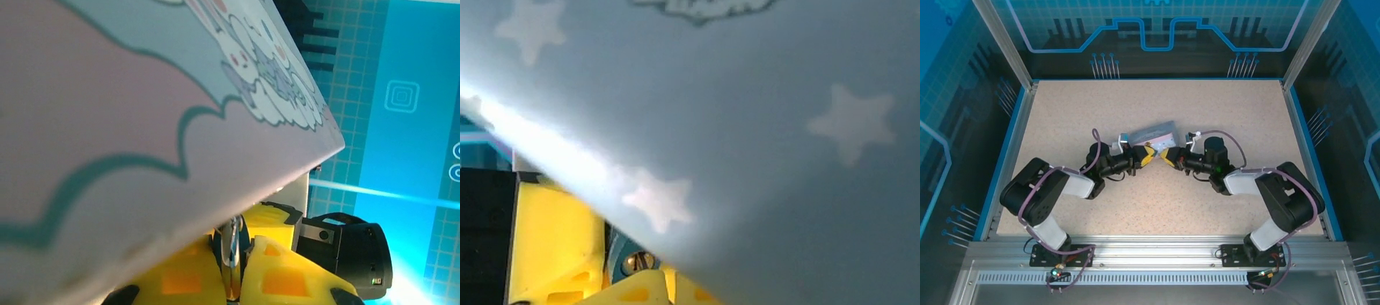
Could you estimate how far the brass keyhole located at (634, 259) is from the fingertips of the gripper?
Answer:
2.3 centimetres
